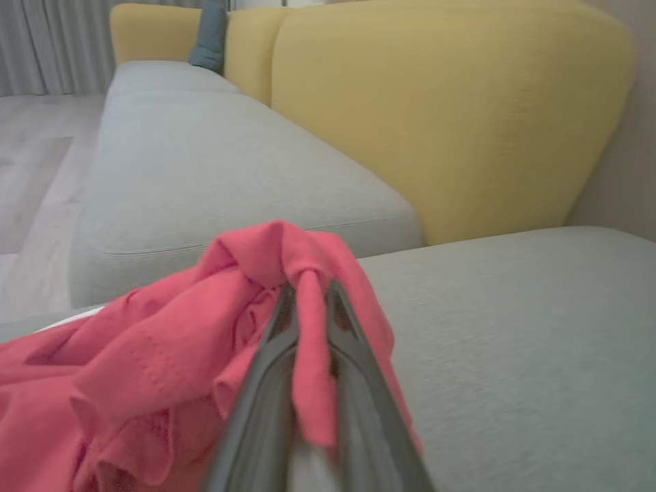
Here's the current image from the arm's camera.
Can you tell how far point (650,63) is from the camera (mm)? Approximately 571 mm.
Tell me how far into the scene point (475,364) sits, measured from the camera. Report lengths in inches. Approximately 9.8 in.
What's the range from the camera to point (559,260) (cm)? Approximately 41.9 cm.
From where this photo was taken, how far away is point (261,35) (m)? Approximately 1.402 m.
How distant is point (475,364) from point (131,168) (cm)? Approximately 59.2 cm.
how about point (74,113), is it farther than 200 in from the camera Nope.
